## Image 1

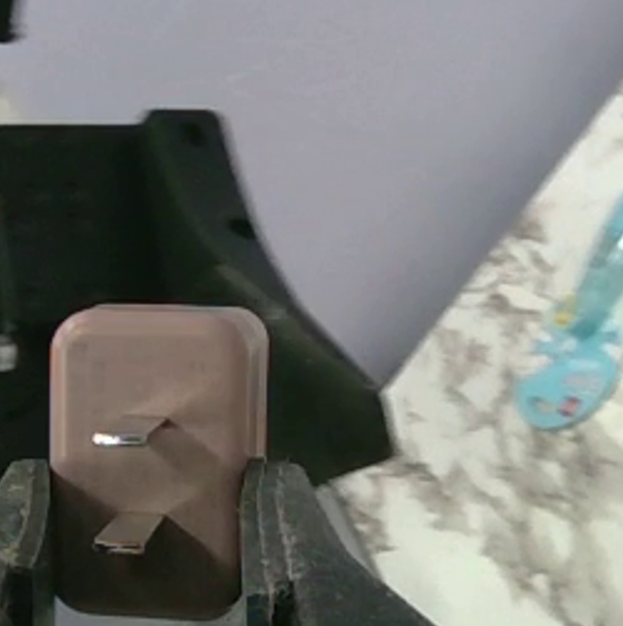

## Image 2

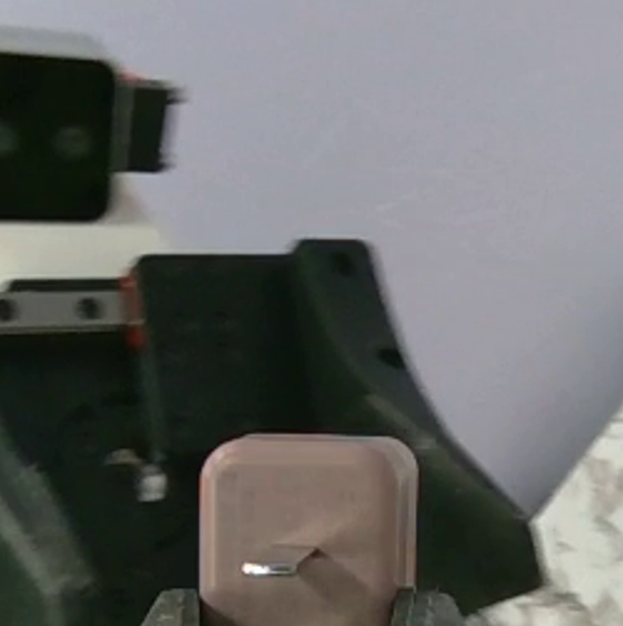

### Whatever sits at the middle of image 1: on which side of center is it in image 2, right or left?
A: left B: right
B

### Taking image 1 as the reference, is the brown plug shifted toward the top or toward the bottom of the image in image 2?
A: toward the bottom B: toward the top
A

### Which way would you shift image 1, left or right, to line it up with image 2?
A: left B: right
B

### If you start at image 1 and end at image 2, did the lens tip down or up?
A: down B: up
B

